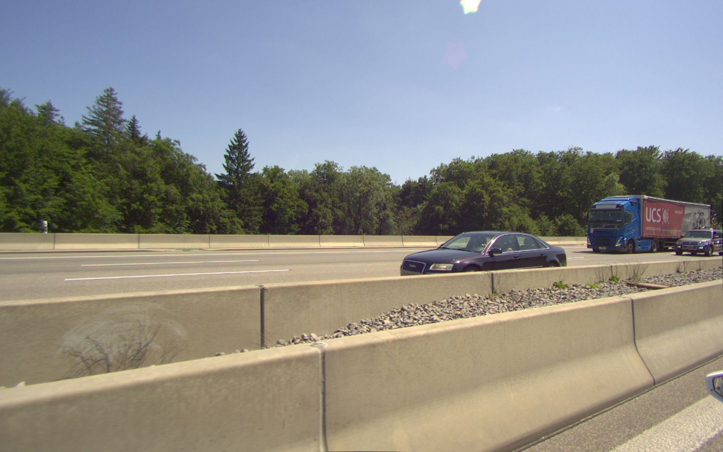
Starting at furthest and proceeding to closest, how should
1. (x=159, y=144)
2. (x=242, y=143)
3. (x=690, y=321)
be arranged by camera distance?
1. (x=242, y=143)
2. (x=159, y=144)
3. (x=690, y=321)

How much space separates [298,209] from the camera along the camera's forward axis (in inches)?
3086

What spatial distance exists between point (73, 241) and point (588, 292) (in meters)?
22.0

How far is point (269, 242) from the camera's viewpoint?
23449 millimetres

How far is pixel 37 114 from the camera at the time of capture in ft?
139

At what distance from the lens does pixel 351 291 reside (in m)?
4.41

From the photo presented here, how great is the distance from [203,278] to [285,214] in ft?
221

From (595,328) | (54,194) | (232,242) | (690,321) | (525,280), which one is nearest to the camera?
(595,328)

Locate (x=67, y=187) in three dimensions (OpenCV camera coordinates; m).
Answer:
(-35.67, -4.73, 44.50)

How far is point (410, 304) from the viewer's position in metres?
4.77

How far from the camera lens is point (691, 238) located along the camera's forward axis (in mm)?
26577

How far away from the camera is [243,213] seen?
69330 mm

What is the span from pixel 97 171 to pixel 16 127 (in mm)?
9226

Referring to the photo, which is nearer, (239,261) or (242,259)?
(239,261)

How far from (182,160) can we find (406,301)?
5502 cm

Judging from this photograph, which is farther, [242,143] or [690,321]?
[242,143]

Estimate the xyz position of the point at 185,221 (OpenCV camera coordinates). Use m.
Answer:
(-28.88, -1.18, 59.81)

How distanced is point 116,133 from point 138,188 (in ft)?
39.9

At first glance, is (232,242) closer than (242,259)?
No

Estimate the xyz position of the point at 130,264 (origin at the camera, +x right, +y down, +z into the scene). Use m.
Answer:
(-7.75, 1.15, 12.29)

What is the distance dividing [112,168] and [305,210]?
34815 mm

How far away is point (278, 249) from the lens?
20.5m

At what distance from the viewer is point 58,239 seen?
1819cm
